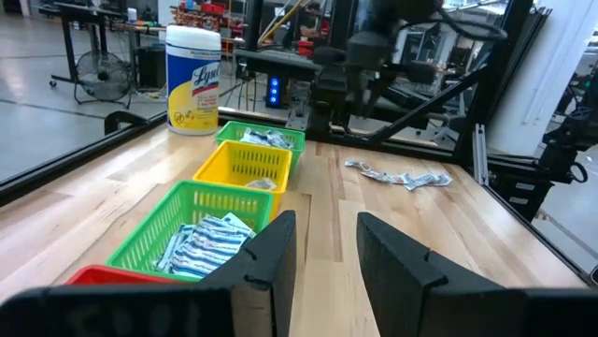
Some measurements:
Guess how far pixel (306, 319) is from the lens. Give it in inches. About 11.4 in
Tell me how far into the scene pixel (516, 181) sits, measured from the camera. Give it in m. About 0.758 m
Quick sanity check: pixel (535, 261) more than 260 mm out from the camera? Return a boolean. True
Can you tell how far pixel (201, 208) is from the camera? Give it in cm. About 35.7 cm
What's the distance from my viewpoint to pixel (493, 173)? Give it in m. About 0.753 m
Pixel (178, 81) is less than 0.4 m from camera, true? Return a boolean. False
